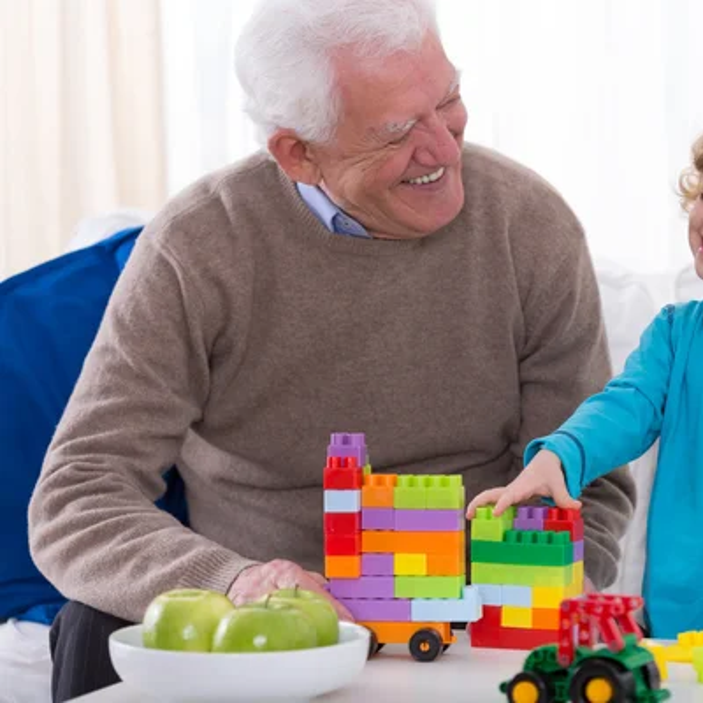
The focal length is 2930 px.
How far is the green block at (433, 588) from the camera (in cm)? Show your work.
Endpoints: (394, 587), (464, 587)
True span ≈ 5.9 cm
Apparent span = 464 - 394 = 70 px
Depth = focal length · true span / apparent span = 2930 · 5.9 / 70 = 247.0 cm
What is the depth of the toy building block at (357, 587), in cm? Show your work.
Endpoints: (327, 587), (394, 587)
True span ≈ 5.6 cm
Apparent span = 394 - 327 = 67 px
Depth = focal length · true span / apparent span = 2930 · 5.6 / 67 = 244.9 cm
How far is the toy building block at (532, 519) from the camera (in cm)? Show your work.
Endpoints: (514, 518), (545, 518)
True span ≈ 2.7 cm
Apparent span = 545 - 514 = 31 px
Depth = focal length · true span / apparent span = 2930 · 2.7 / 31 = 255.2 cm
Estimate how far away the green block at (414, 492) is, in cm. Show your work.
Endpoints: (394, 492), (427, 492)
True span ≈ 2.8 cm
Apparent span = 427 - 394 = 33 px
Depth = focal length · true span / apparent span = 2930 · 2.8 / 33 = 248.6 cm
